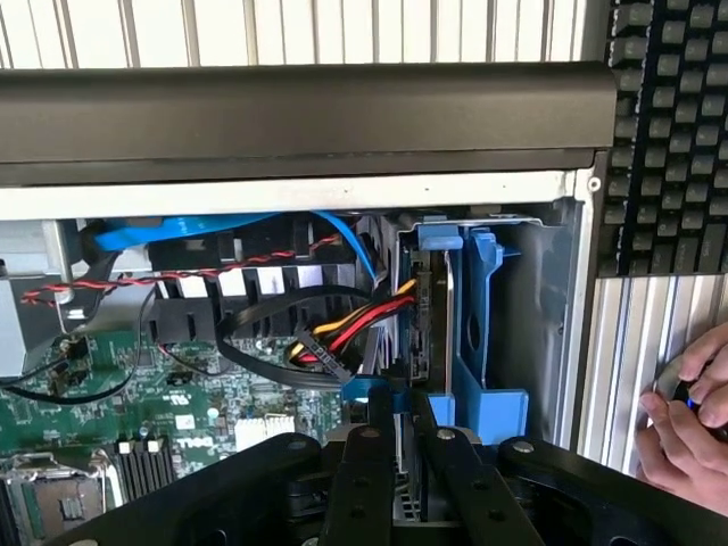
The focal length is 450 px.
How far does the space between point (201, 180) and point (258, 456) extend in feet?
0.323

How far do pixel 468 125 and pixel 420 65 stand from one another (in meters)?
0.027

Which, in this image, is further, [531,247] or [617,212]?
[617,212]

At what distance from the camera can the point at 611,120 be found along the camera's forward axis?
15.6cm

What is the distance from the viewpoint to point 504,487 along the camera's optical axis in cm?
8.3

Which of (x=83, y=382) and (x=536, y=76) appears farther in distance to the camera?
(x=83, y=382)

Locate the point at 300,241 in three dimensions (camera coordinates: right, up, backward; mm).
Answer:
(-31, 18, -221)

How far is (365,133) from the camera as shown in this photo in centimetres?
15.1

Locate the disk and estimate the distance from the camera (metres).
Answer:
(438, 331), 0.192 metres

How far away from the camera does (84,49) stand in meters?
0.294

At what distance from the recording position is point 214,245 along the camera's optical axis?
225mm

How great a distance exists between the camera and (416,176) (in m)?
0.157

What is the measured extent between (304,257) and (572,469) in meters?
0.158

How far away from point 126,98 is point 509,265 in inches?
7.38

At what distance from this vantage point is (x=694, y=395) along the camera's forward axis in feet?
1.166

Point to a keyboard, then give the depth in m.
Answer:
(670, 137), 0.299 m

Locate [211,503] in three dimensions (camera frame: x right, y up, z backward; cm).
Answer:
(-2.8, -4.1, -8.1)

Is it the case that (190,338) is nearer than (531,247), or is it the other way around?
(531,247)

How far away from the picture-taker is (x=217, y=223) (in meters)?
0.166
